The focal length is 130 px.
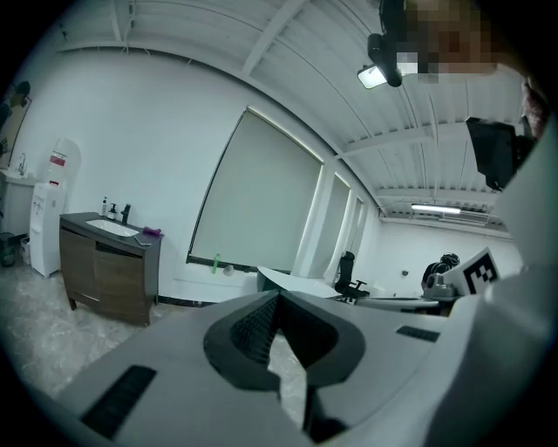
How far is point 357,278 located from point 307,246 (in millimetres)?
2312

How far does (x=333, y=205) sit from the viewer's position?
2475 millimetres

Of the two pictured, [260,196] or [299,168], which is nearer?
[260,196]

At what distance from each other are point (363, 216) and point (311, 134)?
7.997 feet

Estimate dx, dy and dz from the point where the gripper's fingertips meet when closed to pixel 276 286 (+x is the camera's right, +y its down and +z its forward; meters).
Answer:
(-0.008, 0.477, 0.952)

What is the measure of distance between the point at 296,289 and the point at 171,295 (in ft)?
4.925

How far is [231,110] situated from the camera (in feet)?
3.915

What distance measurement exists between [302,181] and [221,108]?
4.990 feet

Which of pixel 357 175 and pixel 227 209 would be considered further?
pixel 357 175

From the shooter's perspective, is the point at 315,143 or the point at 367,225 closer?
the point at 315,143

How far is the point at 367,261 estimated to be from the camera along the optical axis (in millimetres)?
3344

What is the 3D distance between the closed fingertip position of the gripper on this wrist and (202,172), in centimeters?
140.2

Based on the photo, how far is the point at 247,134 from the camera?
1.508 meters

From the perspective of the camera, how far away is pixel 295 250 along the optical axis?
211.5 centimetres

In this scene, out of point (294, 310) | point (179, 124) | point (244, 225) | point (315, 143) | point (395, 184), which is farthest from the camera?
point (395, 184)

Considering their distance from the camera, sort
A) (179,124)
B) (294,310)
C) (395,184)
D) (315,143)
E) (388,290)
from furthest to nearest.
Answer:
1. (388,290)
2. (395,184)
3. (315,143)
4. (179,124)
5. (294,310)

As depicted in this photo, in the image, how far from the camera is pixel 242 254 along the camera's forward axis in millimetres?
1660

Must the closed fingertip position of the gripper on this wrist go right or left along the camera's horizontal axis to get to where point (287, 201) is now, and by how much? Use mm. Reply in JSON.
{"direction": "right", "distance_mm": 147}

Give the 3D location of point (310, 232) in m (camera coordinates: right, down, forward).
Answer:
(0.547, 0.130, 2.081)

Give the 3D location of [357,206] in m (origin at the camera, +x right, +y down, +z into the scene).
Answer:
(2.010, -0.456, 2.993)

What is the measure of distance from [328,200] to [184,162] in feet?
6.977

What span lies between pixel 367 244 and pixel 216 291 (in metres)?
3.688

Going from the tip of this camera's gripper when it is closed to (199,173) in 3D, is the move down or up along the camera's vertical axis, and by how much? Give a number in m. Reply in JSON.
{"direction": "up", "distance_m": 0.558}

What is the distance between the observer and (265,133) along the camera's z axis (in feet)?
5.366

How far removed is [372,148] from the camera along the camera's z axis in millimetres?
1583

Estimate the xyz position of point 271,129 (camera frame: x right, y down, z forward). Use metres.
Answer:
(-0.076, -1.382, 1.674)

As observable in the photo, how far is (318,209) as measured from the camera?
6.837 feet
